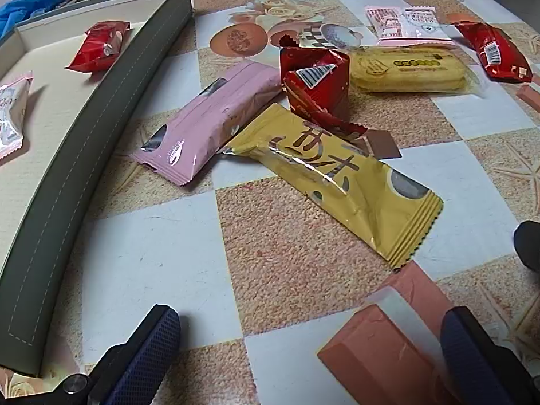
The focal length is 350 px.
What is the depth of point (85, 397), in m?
0.062
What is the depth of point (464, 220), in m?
0.137
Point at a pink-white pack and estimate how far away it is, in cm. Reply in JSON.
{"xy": [179, 149], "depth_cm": 14.5}
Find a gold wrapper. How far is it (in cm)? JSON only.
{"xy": [379, 203], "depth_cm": 13.1}
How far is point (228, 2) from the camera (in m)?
0.261
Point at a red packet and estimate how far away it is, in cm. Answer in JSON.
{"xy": [504, 61], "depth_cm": 19.2}
